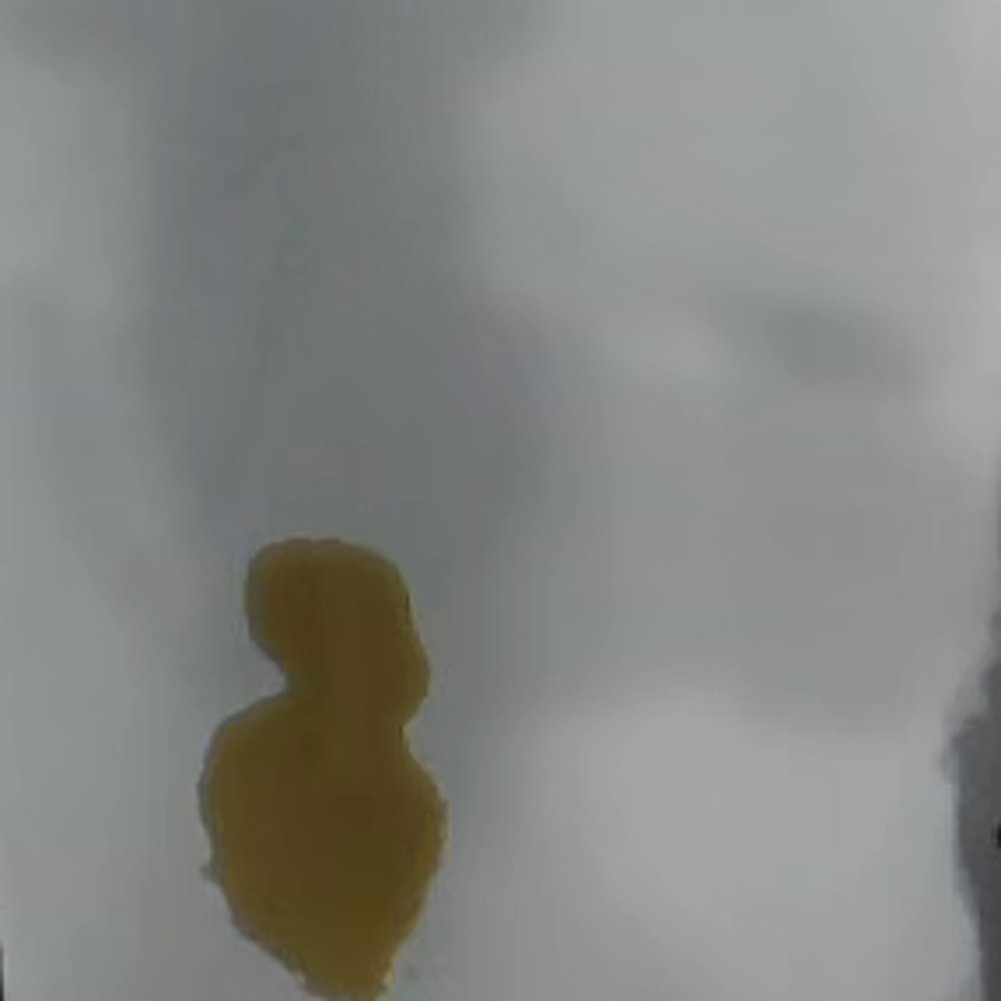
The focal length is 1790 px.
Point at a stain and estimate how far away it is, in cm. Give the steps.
Pixel: (327, 817)
Edge pixels: (323, 540), (323, 999)
Size in pixels = 999 - 540 = 459 px
Real size ~ 7.3 cm
Depth = focal length * real size / size in pixels = 1790 * 7.3 / 459 = 28.5 cm
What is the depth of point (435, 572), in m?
0.284
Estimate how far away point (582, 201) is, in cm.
27.9
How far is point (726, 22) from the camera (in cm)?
27.2
